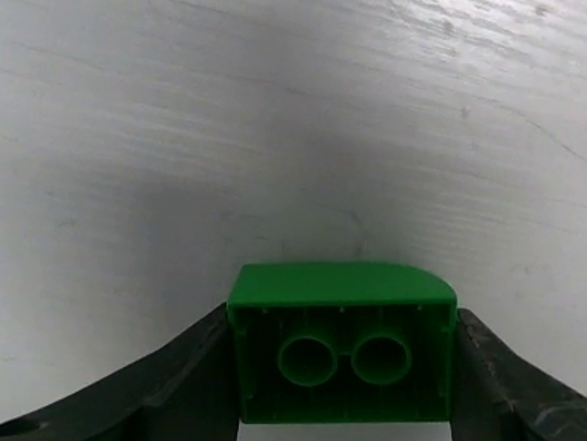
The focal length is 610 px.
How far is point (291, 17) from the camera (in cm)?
12.4
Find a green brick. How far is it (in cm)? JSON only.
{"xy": [338, 341], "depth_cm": 12.6}
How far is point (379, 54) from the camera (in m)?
0.129
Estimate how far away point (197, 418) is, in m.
0.105
